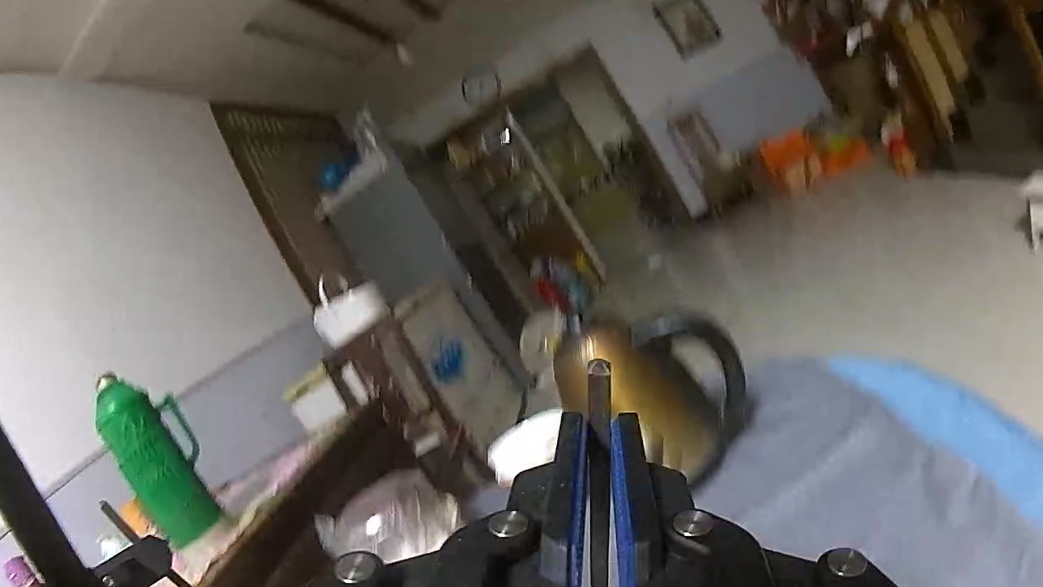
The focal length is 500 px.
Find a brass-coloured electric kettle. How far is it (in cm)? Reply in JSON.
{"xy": [686, 431], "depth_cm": 49.7}
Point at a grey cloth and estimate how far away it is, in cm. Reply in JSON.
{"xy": [825, 471], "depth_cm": 43.0}
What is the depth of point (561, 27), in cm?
423.1
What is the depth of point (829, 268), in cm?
229.5
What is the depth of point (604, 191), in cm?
496.4
